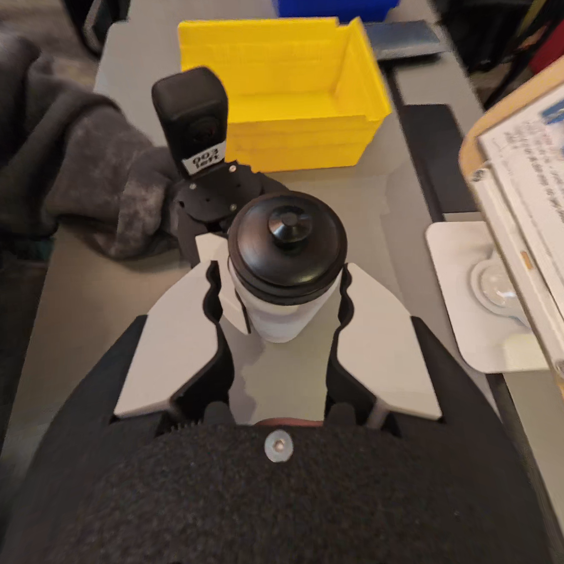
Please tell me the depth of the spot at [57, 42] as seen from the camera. ~1499 mm
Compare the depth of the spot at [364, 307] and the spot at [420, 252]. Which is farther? the spot at [420, 252]
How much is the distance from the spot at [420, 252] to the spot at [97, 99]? ~511 mm
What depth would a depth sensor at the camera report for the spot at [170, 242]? ~337 mm
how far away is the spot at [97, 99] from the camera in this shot ~323 mm
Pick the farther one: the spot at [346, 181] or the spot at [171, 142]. the spot at [346, 181]
